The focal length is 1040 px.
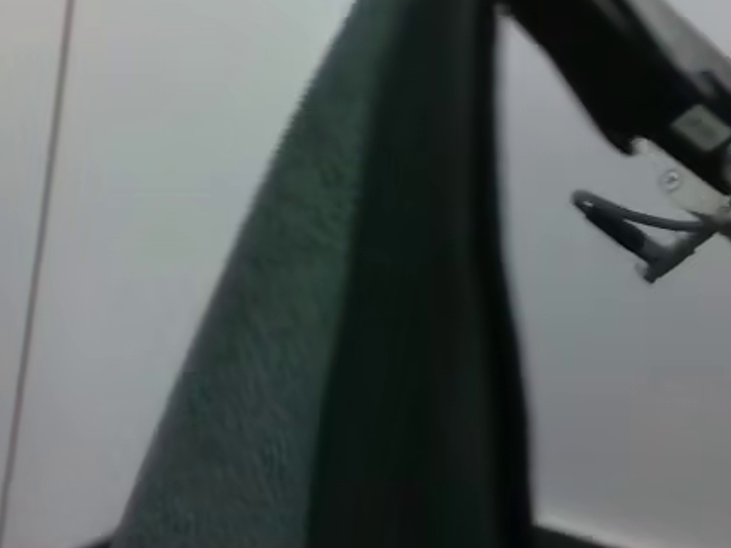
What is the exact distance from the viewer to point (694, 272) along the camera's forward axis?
837 millimetres

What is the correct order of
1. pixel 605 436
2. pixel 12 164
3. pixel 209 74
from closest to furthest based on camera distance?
pixel 12 164
pixel 209 74
pixel 605 436

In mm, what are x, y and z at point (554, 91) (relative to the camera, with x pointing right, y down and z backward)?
(152, -149, -851)

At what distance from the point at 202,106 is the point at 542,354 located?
1.197 ft

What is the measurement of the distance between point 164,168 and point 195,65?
0.070m

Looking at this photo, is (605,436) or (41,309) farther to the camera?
(605,436)

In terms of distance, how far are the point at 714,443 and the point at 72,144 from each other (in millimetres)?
554

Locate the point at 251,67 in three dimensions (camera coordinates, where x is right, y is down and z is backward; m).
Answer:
(-0.081, -0.148, -0.736)

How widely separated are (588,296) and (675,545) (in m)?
0.211

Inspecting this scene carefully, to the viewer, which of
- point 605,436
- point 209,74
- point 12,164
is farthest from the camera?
point 605,436

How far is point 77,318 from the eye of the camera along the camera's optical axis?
24.40 inches

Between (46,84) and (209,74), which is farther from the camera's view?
(209,74)

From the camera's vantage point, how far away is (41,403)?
1.995 ft

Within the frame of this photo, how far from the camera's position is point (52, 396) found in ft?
2.017

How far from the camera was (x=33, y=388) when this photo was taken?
0.598 m

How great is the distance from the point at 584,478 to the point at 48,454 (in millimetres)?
454

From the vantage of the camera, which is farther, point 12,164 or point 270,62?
point 270,62

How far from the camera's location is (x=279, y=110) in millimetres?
783

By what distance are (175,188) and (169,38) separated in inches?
3.97

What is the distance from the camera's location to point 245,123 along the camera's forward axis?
0.743 m

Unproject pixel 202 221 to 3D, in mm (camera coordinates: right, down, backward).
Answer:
(-114, -37, -724)

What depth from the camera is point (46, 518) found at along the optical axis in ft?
2.093

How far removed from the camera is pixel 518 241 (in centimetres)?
87.4
